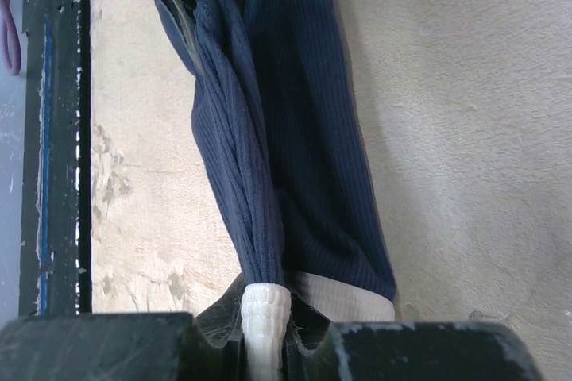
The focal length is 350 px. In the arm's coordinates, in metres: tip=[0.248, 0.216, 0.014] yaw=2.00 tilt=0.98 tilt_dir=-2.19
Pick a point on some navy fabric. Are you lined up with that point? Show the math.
Navy fabric: pixel (259, 48)
Where the gripper would land if lowered straight down: (279, 275)
Error right in the picture ≈ -0.003 m
Error up in the picture ≈ 0.104 m
Picture right, in the arm's axes = (cos(yaw), sin(yaw)) = (cos(2.00), sin(2.00)) = (-0.416, 0.909)
Picture up, in the arm's axes = (-sin(yaw), cos(yaw)) = (-0.909, -0.416)
Move = error right × picture right + error up × picture up = -0.003 × (-0.416, 0.909) + 0.104 × (-0.909, -0.416) = (-0.093, -0.046) m
Goal = tip + move = (0.248, 0.216) + (-0.093, -0.046) = (0.155, 0.170) m
Length of the move = √((-0.093)² + (-0.046)²) = 0.104 m
Lined up (within 0.02 m)? 0.104 ≥ 0.02, so no
